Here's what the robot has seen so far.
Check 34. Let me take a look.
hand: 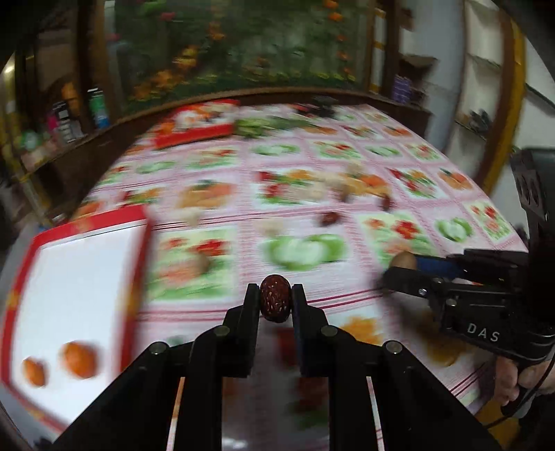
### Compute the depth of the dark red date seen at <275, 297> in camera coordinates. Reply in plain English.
Looking through the camera, the dark red date seen at <275, 297> is about 11.1 cm away.

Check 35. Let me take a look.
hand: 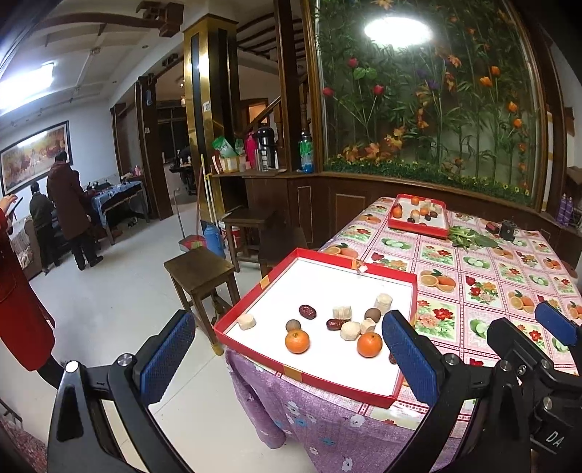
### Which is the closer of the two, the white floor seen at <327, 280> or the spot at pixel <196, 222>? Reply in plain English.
Between the white floor seen at <327, 280> and the spot at pixel <196, 222>, the one more in the foreground is the white floor seen at <327, 280>.

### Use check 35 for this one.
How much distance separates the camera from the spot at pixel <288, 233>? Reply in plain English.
Relative to the camera, the spot at pixel <288, 233> sits at a depth of 131.9 cm.

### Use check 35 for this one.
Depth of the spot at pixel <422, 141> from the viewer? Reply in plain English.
Judging by eye, the spot at pixel <422, 141> is 118.0 cm from the camera.

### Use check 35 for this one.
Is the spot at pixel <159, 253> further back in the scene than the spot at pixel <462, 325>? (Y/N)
Y

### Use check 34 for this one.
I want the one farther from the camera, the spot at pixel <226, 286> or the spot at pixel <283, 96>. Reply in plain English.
Comparing how far the spot at pixel <226, 286> and the spot at pixel <283, 96> are from the camera, the farther is the spot at pixel <283, 96>.

